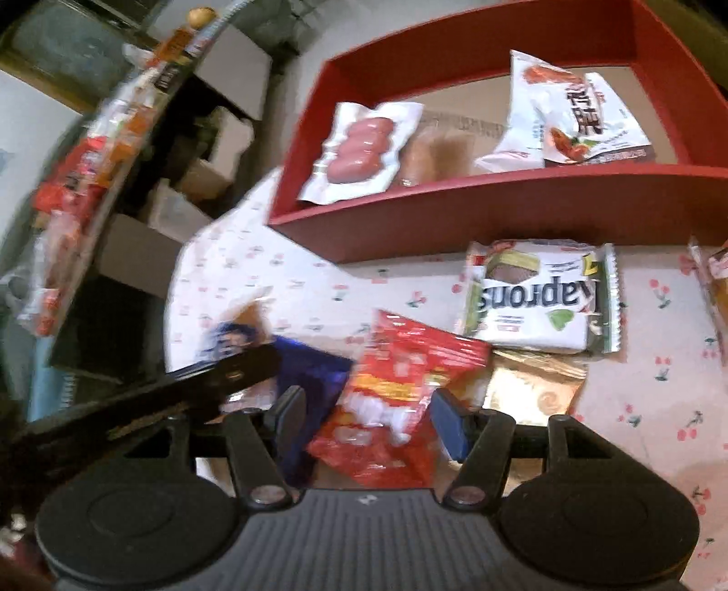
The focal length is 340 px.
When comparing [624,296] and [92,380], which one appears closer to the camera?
[624,296]

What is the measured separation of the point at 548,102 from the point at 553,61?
0.100 meters

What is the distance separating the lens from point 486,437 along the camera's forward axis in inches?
3.08

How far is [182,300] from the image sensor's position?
34.4 centimetres

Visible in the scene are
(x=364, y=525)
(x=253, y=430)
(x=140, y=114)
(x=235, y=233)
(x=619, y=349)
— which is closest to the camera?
(x=364, y=525)

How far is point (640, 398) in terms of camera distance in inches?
4.87

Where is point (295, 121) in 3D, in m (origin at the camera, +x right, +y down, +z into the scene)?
(-0.233, -0.635, 0.932)

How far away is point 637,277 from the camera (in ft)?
0.452

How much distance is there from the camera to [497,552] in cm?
4.1

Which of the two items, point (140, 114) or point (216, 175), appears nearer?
point (140, 114)

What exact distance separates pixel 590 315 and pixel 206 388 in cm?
17.1

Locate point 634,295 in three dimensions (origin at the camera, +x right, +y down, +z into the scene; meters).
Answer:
(0.141, -0.012, 0.137)

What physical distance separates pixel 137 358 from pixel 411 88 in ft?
3.409

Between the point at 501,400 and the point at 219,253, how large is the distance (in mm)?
319

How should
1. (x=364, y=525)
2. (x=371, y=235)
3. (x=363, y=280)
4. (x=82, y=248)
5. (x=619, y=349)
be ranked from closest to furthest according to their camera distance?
(x=364, y=525) → (x=619, y=349) → (x=371, y=235) → (x=363, y=280) → (x=82, y=248)

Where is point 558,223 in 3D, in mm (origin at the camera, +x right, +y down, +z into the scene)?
(94, -47, 144)

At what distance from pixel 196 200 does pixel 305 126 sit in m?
0.643

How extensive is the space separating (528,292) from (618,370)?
0.064m

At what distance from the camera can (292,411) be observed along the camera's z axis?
11.0 centimetres

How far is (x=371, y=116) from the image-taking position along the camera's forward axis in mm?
209

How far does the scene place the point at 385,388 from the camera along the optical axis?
7.06 inches

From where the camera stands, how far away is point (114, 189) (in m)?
0.438

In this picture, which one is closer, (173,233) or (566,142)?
(566,142)
